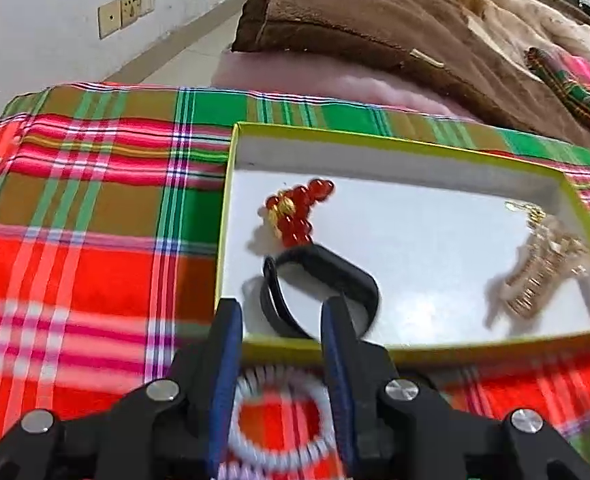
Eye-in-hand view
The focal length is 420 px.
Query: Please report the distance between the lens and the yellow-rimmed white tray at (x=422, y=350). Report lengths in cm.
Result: about 18.6 cm
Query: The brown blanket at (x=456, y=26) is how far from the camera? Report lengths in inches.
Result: about 21.5 in
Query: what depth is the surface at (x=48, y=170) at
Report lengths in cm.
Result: about 24.6 cm
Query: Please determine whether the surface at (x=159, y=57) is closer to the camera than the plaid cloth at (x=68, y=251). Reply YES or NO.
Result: NO
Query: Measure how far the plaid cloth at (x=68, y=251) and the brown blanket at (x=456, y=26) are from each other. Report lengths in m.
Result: about 0.600 m
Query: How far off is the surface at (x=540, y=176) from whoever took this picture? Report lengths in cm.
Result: about 30.7 cm
